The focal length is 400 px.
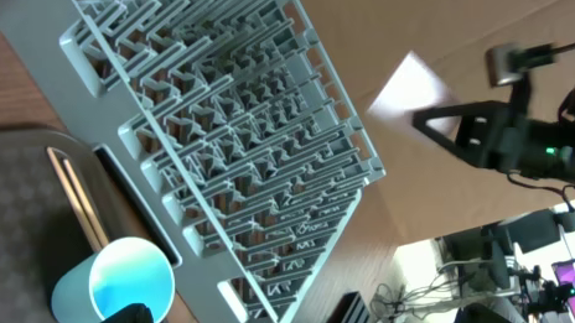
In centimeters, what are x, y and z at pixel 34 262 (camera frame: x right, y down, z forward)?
(-21.9, 8.8, 35.3)

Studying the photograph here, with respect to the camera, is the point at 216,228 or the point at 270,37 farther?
the point at 270,37

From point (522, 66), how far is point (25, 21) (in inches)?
18.87

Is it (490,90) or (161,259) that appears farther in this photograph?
(490,90)

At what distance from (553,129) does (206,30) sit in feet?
1.65

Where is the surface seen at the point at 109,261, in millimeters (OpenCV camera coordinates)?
(-155, 88, 354)

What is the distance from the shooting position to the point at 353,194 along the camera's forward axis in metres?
0.82

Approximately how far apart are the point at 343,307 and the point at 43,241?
0.52 meters

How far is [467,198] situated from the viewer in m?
0.95

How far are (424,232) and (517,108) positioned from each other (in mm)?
687

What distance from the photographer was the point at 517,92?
399 millimetres

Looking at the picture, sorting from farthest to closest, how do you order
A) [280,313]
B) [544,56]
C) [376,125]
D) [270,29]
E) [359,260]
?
[376,125] > [359,260] > [270,29] > [280,313] > [544,56]

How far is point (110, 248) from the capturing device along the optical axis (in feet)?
1.08

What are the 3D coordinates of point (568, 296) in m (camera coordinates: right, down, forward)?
(1.759, 0.845, 2.373)

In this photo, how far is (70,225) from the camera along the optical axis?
1.272ft

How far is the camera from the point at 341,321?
2.277 ft

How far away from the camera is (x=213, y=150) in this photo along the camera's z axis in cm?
56.3

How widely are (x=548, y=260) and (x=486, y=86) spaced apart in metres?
2.59

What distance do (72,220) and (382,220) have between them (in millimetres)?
753

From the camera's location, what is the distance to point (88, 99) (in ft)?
1.31

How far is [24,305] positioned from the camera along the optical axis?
13.20 inches

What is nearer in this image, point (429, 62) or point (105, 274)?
point (105, 274)

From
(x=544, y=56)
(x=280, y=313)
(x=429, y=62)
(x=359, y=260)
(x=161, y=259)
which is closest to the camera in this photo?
(x=161, y=259)
